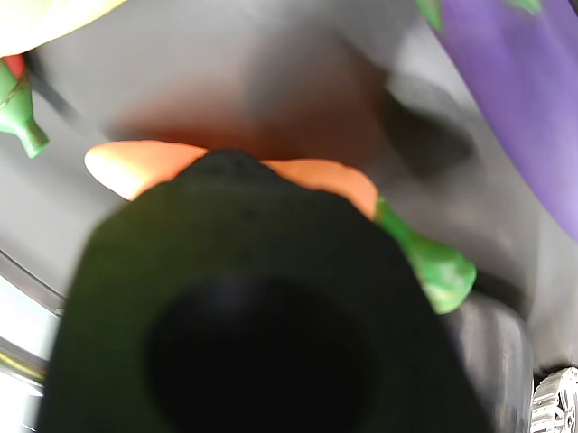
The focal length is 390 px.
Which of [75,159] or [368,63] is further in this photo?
[75,159]

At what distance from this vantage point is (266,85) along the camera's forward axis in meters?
0.103

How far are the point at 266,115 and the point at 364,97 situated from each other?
29mm

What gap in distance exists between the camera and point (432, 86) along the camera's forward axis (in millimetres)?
92

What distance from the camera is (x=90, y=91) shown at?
0.372 feet

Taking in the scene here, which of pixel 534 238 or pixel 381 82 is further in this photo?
pixel 534 238

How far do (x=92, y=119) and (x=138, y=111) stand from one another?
2.2cm

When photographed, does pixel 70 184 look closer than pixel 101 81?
No

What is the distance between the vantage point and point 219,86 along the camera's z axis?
0.347 feet

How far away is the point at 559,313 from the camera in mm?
174

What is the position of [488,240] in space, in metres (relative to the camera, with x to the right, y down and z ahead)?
(0.083, 0.009, 0.137)

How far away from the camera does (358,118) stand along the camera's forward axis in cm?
10.6

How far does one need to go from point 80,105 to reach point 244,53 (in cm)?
6.6

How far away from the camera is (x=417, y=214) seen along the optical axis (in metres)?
0.133

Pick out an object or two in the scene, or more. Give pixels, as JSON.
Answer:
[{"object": "glossy purple toy eggplant", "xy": [519, 100]}, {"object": "carrot", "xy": [135, 166]}]

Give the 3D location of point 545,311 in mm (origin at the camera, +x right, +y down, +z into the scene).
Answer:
(153, 54, 173)

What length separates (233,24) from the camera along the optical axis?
0.292 feet
